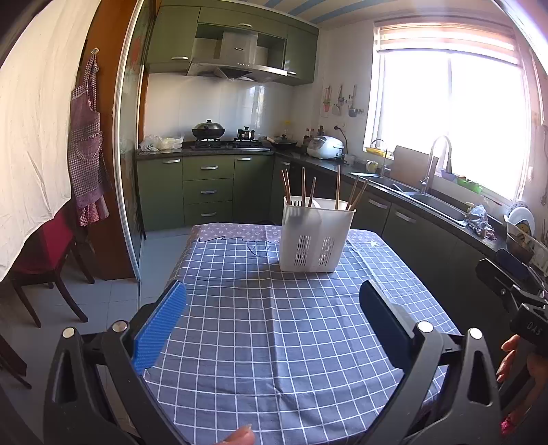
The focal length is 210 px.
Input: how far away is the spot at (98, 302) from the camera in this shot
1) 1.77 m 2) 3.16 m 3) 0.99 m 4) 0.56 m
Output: 3) 0.99 m
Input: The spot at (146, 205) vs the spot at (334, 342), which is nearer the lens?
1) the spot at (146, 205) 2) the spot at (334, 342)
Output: 2) the spot at (334, 342)
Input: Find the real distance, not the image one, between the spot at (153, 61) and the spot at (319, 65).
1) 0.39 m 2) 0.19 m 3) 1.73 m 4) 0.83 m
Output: 3) 1.73 m
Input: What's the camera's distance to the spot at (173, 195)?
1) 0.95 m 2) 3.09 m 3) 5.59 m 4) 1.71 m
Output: 4) 1.71 m
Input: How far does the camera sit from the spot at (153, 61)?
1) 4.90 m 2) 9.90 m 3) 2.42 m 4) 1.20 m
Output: 4) 1.20 m
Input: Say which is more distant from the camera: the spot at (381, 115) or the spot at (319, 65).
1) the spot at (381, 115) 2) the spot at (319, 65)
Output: 2) the spot at (319, 65)
